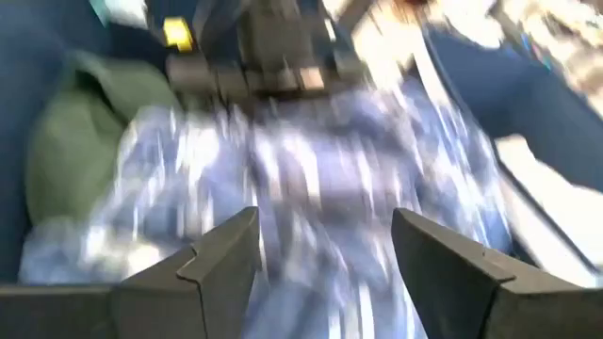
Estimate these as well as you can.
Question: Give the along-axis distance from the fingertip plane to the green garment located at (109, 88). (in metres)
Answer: 0.153m

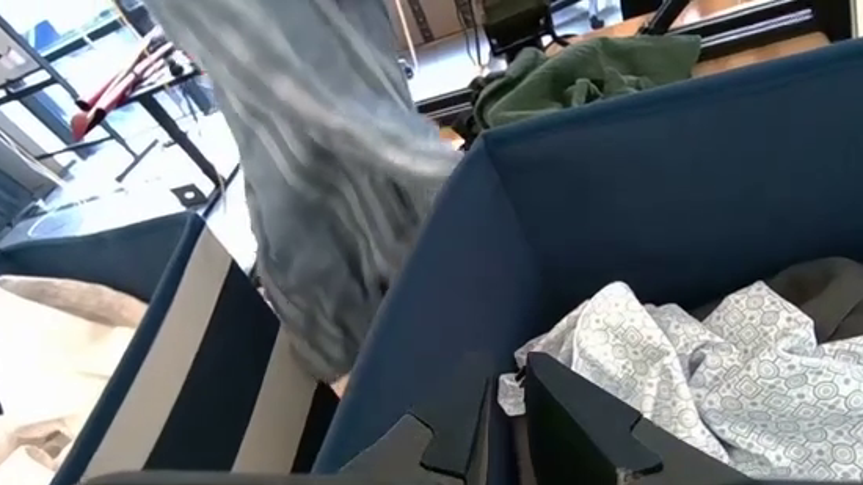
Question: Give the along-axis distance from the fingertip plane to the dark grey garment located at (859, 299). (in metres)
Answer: 0.098m

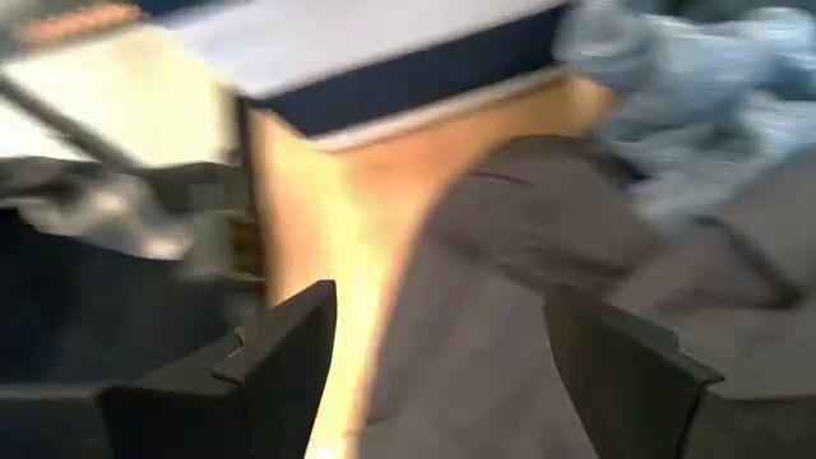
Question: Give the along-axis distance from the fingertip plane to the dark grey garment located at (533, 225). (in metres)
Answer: 0.128m

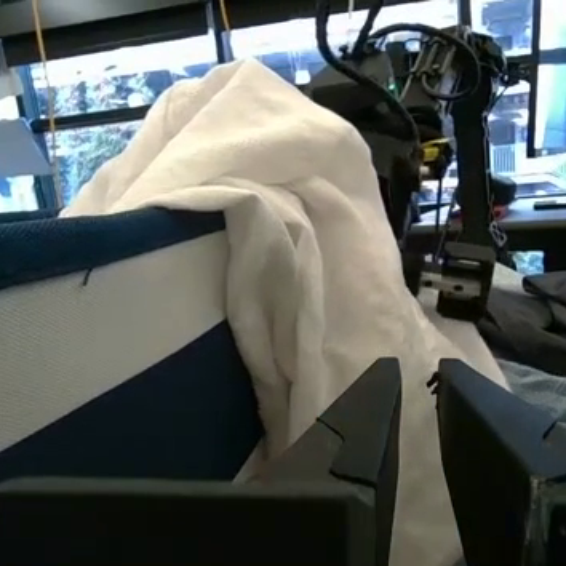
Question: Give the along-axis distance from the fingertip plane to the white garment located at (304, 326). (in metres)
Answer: 0.041m

